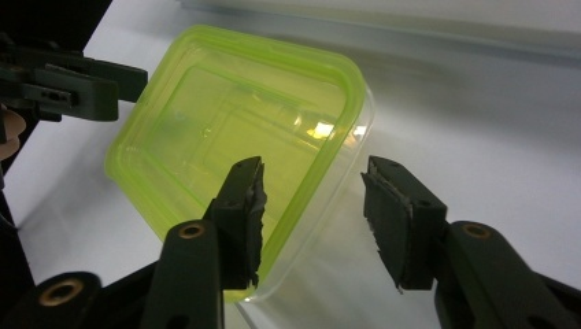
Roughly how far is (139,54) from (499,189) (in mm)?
358

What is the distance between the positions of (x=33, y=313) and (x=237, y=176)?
2.05 inches

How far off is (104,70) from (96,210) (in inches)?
5.77

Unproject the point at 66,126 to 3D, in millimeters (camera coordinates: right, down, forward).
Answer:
(-286, -48, 378)

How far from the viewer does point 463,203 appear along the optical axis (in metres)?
0.13

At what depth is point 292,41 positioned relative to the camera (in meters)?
0.21

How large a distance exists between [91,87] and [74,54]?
84mm

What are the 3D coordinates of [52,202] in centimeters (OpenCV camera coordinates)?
(-26.6, 4.3, 33.2)

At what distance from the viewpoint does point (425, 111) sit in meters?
0.15

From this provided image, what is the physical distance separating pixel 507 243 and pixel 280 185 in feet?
0.42

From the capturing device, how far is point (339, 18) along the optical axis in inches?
7.41

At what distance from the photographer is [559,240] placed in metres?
0.11

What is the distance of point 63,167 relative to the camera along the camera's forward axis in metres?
0.34

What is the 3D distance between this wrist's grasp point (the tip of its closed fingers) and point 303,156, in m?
0.07

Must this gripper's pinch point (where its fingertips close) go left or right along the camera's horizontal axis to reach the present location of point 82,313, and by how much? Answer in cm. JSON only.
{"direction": "left", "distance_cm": 4.3}

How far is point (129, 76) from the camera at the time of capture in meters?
0.20

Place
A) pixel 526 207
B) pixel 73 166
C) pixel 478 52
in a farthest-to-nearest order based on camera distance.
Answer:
pixel 73 166 > pixel 478 52 > pixel 526 207

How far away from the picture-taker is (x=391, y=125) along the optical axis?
155 mm

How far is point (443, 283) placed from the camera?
0.226ft

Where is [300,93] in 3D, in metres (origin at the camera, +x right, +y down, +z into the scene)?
(0.007, -0.044, 0.189)

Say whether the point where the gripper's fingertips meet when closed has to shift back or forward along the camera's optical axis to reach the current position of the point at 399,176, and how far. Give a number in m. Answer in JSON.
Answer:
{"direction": "back", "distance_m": 0.025}

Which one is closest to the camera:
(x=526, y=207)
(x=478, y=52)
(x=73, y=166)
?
(x=526, y=207)

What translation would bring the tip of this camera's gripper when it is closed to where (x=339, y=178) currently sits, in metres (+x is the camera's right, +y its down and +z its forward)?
(0.018, 0.001, 0.048)

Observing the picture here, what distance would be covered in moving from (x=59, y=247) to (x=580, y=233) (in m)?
0.39

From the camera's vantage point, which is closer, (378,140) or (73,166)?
(378,140)

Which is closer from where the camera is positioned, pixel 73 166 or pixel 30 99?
pixel 30 99

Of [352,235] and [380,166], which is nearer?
[380,166]
